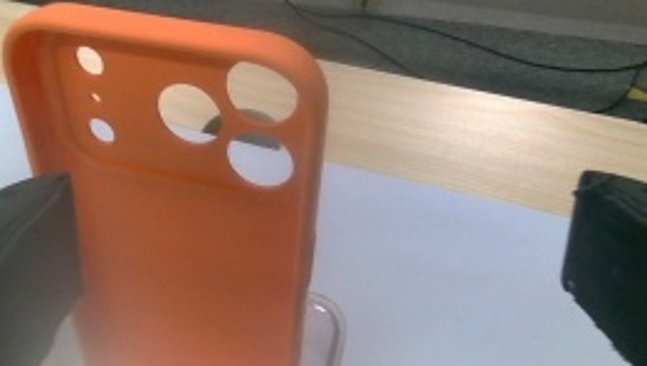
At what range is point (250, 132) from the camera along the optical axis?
125 millimetres

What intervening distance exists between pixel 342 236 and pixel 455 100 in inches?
5.62

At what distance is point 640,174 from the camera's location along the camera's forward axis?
31.7 centimetres

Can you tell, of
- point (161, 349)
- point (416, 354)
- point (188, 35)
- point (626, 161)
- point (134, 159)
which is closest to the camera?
point (188, 35)

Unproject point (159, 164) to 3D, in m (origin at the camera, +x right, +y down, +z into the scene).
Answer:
(-0.043, -0.005, 0.135)

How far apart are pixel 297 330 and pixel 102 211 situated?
2.65 inches

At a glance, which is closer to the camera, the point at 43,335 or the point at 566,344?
the point at 43,335

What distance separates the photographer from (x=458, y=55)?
56.72 inches

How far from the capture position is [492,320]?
235 mm

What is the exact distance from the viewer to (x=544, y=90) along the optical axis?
54.34 inches

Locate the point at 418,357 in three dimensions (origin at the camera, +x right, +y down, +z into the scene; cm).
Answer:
(3.8, 7.0, 22.4)

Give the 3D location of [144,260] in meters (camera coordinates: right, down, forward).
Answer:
(-0.054, 0.023, 0.157)

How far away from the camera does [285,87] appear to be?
349 mm

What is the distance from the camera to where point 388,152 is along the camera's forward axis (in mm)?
319

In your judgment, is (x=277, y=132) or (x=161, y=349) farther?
(x=161, y=349)

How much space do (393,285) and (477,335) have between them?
3.9cm

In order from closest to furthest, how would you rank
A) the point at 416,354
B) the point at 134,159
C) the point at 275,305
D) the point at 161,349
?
the point at 134,159 → the point at 275,305 → the point at 161,349 → the point at 416,354

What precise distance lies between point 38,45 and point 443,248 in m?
0.194

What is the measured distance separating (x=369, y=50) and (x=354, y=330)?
4.217ft

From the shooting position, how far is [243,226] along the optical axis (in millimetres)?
141

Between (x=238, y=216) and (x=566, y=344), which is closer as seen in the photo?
(x=238, y=216)

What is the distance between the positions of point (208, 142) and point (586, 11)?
159.5cm

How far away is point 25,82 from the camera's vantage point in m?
0.118
